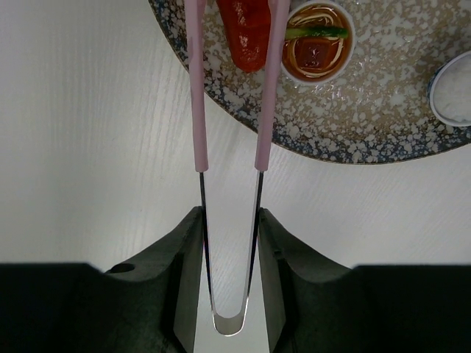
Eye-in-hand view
**Suppose the robot wants the speckled plate located at (369,117) to leave its view as fast as possible. Should it rotate the camera left or right?**
left

**Which side edge of the image is the speckled plate located at (369,117) not close to, left or right?**
left

**If every pixel's y were replaced by height minus y, which side would the small cup located at (352,33) land on, right or left?**
right

